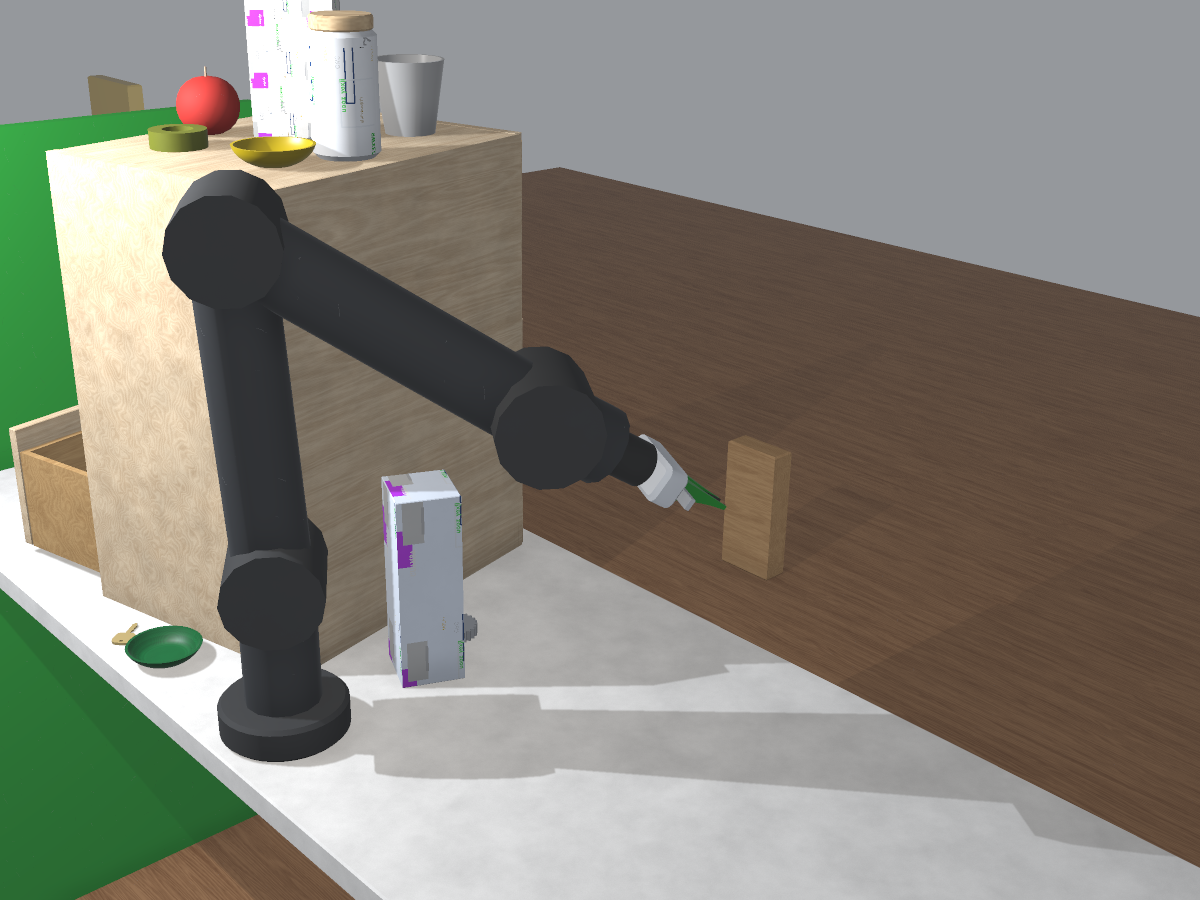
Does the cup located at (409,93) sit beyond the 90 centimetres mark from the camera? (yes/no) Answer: yes
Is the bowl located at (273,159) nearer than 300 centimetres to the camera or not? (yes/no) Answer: yes
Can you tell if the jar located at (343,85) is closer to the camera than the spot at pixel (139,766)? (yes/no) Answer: yes
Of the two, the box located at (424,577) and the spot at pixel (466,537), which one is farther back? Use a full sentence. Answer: In this photo, of the box located at (424,577) and the spot at pixel (466,537), the more distant one is the spot at pixel (466,537).
